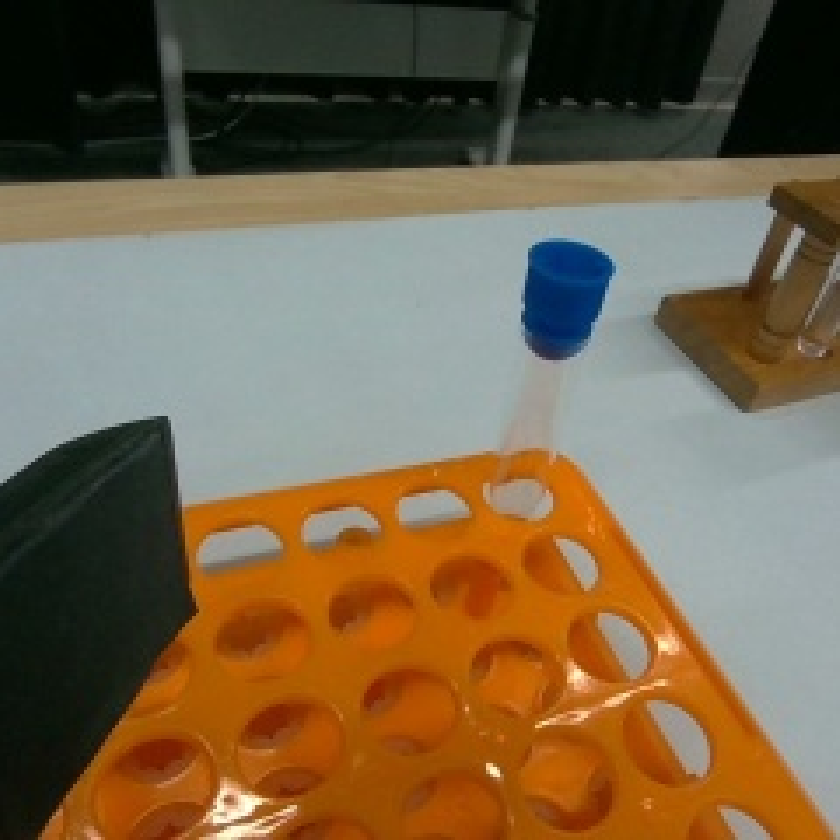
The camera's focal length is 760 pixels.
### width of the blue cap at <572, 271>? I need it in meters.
0.014 meters

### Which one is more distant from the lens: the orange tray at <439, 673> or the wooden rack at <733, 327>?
the wooden rack

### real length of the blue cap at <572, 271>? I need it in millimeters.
23 millimeters

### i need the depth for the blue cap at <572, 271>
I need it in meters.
0.143 meters

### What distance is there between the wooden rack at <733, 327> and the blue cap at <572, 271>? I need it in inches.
8.4 inches

